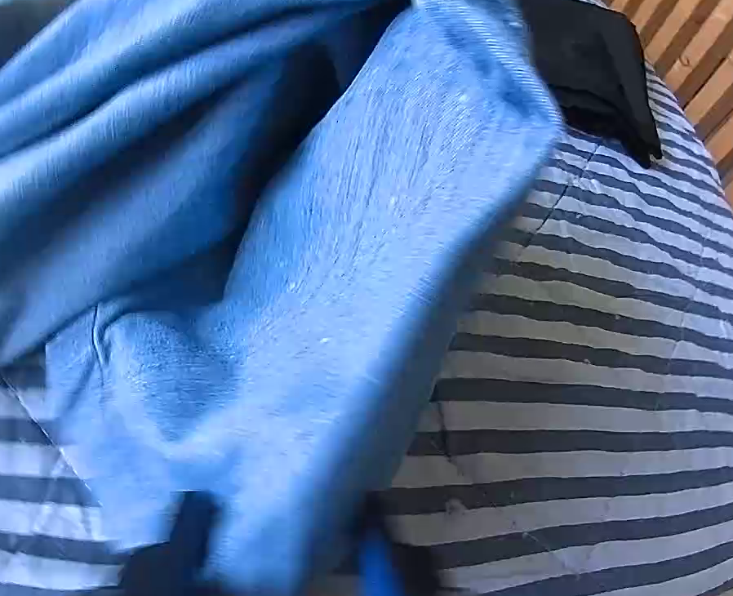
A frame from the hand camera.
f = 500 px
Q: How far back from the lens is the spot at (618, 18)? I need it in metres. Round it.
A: Approximately 0.38 metres.
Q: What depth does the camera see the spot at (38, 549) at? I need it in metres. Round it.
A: The spot at (38, 549) sits about 0.12 metres away.
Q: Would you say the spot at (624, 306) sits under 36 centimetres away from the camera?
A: Yes
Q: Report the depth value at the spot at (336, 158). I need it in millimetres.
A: Somewhere near 111 millimetres.
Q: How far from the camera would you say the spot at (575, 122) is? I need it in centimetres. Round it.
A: 29 centimetres from the camera.
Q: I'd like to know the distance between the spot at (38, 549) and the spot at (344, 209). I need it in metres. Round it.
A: My estimate is 0.14 metres.
